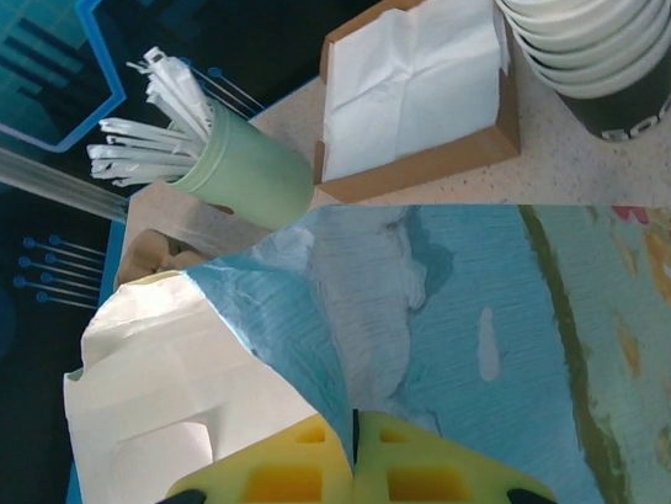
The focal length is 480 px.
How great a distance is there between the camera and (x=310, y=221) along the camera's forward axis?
0.114 meters

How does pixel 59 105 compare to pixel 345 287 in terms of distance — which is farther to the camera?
pixel 59 105

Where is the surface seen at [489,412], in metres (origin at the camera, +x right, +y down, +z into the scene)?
(0.042, 0.044, 0.131)

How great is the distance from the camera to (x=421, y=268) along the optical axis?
134mm

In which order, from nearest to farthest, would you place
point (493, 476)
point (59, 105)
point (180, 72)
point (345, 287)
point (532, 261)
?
point (493, 476)
point (345, 287)
point (532, 261)
point (180, 72)
point (59, 105)

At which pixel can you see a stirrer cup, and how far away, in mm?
(248, 176), 537 mm

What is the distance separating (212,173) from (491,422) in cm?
43.7

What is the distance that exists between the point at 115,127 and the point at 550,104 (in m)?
0.451

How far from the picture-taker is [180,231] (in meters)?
0.790

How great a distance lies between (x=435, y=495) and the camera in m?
0.071

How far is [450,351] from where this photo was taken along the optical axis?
0.131 metres

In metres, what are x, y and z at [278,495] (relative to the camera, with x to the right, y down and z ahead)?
(-0.008, 0.036, 0.071)

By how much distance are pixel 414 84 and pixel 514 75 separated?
96 millimetres

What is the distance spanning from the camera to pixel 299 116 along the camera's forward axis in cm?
67.4

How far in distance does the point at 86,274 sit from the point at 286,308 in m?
0.959

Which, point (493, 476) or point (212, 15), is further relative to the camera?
point (212, 15)

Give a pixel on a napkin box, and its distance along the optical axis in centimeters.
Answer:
[414, 80], 48.8 centimeters

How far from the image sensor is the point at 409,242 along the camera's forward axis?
13.4 centimetres

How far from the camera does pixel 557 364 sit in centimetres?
15.4
